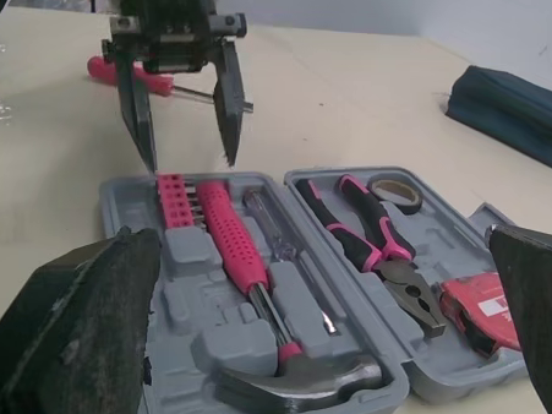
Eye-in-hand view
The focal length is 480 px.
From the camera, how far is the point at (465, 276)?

From the viewpoint of this photo, the point at (465, 276) is 305 millimeters away.

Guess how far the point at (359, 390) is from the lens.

The point at (359, 390) has a depth from the camera of 222 millimeters.

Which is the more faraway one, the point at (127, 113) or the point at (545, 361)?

Comparing the point at (127, 113) with the point at (545, 361), the object at greater depth is the point at (127, 113).

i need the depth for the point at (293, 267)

Along the camera's viewing axis, the point at (293, 267) is 283 millimeters out.

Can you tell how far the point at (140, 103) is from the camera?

The estimated depth of the point at (140, 103) from the camera is 295 millimeters.

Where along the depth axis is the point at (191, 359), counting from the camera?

The depth of the point at (191, 359) is 226 millimeters.

